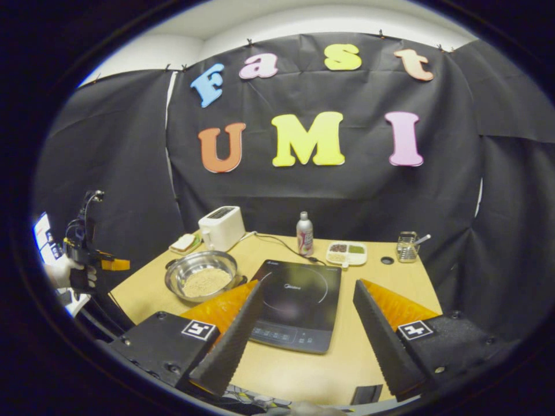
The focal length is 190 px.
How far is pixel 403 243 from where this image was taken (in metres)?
0.558

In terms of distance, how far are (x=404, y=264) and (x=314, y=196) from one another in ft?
1.745

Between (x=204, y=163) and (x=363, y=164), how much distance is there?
2.821 feet

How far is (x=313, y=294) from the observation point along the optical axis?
45.8 cm

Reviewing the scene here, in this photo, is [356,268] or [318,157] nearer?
[356,268]

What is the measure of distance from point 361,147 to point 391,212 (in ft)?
1.216

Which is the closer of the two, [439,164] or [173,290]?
[173,290]

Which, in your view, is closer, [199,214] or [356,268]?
[356,268]

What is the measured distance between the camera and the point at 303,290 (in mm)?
479

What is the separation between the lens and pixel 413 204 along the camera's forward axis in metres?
0.697

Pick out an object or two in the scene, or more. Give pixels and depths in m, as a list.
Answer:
- cooktop (296, 303): 0.434 m
- pot (202, 275): 0.618 m

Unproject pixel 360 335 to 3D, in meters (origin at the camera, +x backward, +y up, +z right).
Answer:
(-0.316, -0.352, 0.184)

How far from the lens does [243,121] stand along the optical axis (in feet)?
2.811

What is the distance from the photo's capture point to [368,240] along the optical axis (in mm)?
852

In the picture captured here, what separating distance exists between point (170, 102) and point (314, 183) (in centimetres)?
117.4

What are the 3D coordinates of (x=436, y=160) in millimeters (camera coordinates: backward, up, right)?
(-578, 254, 690)

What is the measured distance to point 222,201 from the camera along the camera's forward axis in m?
1.075

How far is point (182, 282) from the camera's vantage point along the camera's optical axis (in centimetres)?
56.9
